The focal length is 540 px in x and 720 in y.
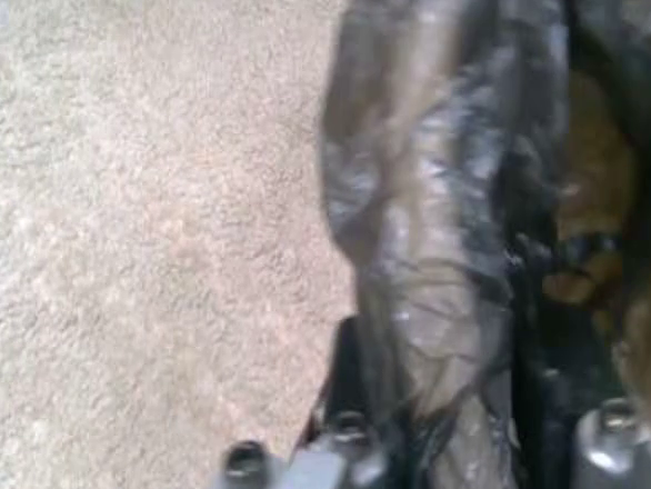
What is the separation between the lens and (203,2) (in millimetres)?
380

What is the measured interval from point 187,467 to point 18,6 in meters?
0.234

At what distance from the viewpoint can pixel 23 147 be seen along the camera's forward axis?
32.6 centimetres

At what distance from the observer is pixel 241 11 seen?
1.259 ft

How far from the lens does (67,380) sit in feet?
0.941

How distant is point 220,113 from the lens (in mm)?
353

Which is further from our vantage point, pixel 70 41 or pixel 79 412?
pixel 70 41

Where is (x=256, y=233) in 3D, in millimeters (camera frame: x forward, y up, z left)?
(325, 4, 39)

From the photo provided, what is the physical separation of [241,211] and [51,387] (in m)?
0.118

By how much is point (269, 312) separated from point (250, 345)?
1.7 cm

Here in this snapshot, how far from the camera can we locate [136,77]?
351 mm

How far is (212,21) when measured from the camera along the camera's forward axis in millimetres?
377

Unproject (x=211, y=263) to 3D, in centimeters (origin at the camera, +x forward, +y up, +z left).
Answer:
(31.7, -0.9, 6.3)

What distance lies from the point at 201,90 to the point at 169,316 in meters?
0.114

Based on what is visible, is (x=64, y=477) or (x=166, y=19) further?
(x=166, y=19)

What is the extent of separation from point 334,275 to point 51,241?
0.150 meters

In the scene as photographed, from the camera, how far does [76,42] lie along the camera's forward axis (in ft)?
1.161

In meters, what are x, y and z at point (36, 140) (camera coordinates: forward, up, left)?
(0.328, 0.042, 0.158)

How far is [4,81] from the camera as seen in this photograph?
33.9 cm

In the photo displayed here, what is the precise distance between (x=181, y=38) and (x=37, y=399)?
0.184m

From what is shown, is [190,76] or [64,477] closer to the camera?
[64,477]
